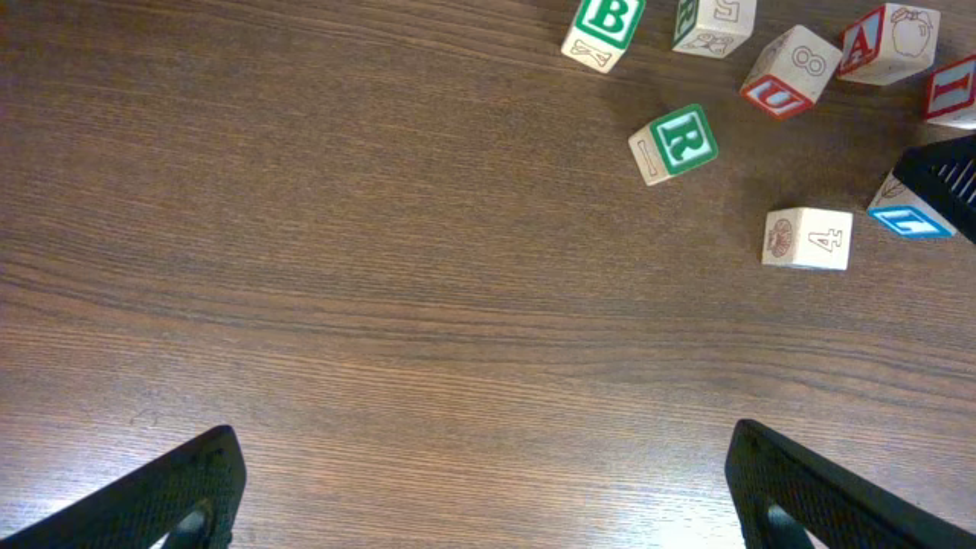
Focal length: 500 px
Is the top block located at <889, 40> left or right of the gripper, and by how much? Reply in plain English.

Relative to the jaws, the side-to-side position of the top block located at <889, 40> is 21.1 cm right.

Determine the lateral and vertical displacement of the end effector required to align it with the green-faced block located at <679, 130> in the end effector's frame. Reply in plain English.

To center the green-faced block located at <679, 130> on the tool axis, the gripper moves 9.8 cm right and 2.8 cm up.

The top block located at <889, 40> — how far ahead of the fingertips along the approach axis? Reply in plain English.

The approach-axis offset between the TCP and the top block located at <889, 40> is 21.6 cm.

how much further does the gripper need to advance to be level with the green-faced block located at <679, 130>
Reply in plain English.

The approach-axis offset between the TCP and the green-faced block located at <679, 130> is 18.9 cm.

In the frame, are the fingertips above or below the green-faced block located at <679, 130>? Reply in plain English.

In the frame, the fingertips are below the green-faced block located at <679, 130>.

